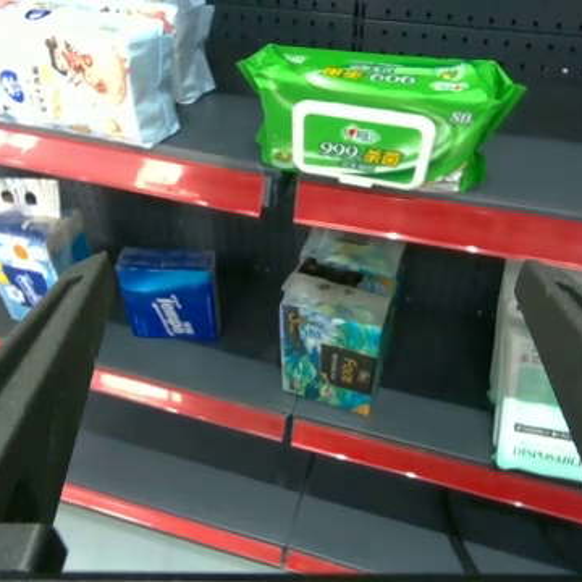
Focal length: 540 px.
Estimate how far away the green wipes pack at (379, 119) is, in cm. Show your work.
True size ≈ 18.4 cm
Endpoints: (265, 112), (494, 128)
Size in pixels = √((494 - 265)² + (128 - 112)²) = 230 px
Distance = focal length × true size / size in pixels = 540 × 18.4 / 230 = 43.2 cm
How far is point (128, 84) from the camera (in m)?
0.480
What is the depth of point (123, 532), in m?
1.189
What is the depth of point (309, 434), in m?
0.751
